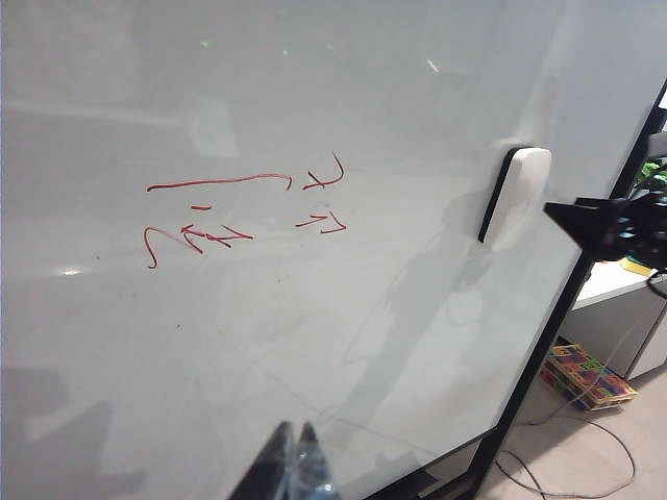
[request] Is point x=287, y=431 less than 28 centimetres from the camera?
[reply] no
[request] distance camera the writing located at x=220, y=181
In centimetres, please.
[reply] 34.6 centimetres
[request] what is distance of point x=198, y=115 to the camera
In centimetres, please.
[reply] 31.5 centimetres
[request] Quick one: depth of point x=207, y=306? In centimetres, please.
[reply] 39.2 centimetres
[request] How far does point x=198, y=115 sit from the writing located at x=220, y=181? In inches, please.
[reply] 2.0 inches
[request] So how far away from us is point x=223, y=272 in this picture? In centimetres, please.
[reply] 38.6 centimetres
